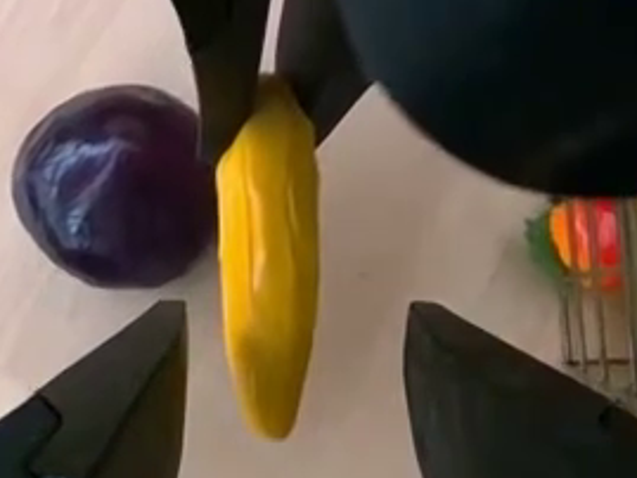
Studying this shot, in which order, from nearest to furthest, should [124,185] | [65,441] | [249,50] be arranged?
1. [65,441]
2. [249,50]
3. [124,185]

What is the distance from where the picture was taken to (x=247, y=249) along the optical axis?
0.114 meters

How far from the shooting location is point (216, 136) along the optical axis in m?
0.121

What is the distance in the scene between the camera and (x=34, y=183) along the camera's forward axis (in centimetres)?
22.0

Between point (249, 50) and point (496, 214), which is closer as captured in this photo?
point (249, 50)

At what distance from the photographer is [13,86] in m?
0.265

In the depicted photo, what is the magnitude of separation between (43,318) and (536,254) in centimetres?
17.2

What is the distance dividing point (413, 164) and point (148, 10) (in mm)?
111

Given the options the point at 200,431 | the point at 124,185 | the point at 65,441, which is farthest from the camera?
the point at 200,431

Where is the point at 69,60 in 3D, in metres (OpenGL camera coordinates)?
(-0.091, 0.065, -0.267)

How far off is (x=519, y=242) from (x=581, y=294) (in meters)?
0.026

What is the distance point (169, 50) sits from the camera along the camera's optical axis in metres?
0.270

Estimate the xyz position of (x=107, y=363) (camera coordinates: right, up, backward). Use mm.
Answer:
(-22, -13, -79)

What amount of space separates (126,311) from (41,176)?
6.4cm

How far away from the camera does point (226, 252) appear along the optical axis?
11.7 centimetres

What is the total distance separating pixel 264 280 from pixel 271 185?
1.5 cm

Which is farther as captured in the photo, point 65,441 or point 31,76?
point 31,76

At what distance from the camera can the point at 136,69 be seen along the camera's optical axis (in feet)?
0.882

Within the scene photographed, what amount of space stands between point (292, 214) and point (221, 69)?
0.024 meters

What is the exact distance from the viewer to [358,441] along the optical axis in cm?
26.7

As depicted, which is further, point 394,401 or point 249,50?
point 394,401

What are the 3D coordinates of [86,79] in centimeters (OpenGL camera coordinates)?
(-8.4, 5.8, -26.7)

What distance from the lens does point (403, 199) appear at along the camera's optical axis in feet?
0.896
